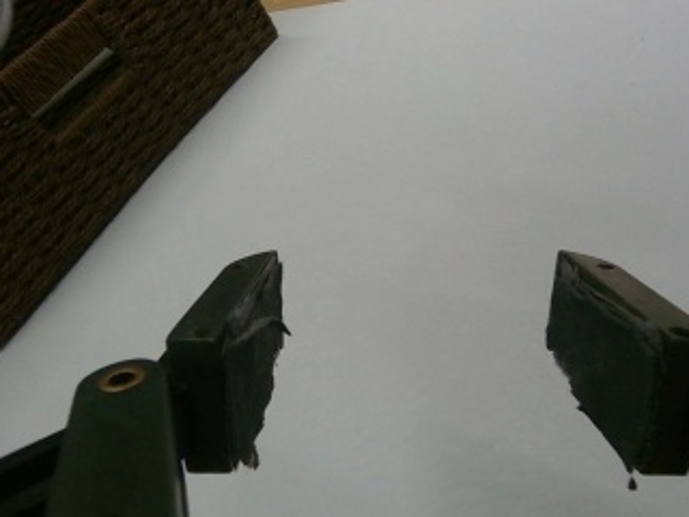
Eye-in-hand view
Input: Estimate how far the basket at x=39, y=184 lies from the white table at x=522, y=130 in the physical scene.
Output: 13 inches
Input: i need the depth for the basket at x=39, y=184
Output: 14 inches
Input: Identify whichever of the spot at x=173, y=240 and the white table at x=522, y=130 lies farther from the camera.
Output: The spot at x=173, y=240
Input: depth from camera for the spot at x=623, y=22
Output: 11 inches
Input: How far are the spot at x=623, y=22 and the spot at x=276, y=70 from each other?
Output: 11 inches
Input: Check which of the spot at x=603, y=42 and the spot at x=197, y=339 is farther from the camera.
Output: The spot at x=603, y=42
